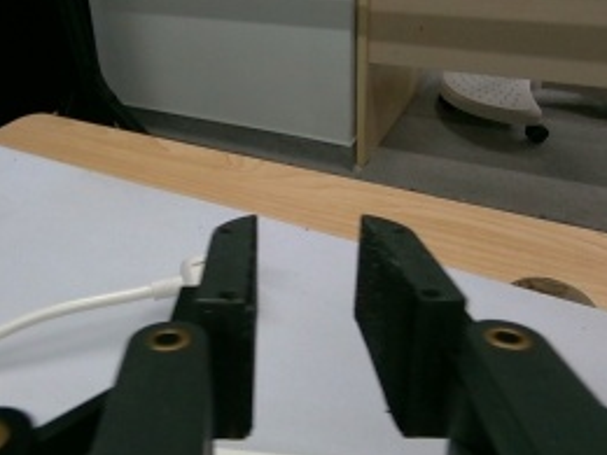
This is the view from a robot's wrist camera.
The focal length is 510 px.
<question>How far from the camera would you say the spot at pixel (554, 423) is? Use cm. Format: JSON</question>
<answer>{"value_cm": 5.6}</answer>
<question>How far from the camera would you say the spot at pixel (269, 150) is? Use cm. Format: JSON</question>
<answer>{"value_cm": 161.9}</answer>
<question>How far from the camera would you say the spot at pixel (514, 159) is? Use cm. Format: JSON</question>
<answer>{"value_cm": 155.1}</answer>
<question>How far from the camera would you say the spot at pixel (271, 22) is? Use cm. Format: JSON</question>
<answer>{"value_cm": 140.3}</answer>
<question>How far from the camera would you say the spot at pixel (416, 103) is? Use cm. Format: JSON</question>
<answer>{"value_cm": 188.1}</answer>
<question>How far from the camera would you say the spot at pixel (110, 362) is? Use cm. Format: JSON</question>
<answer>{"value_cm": 25.3}</answer>
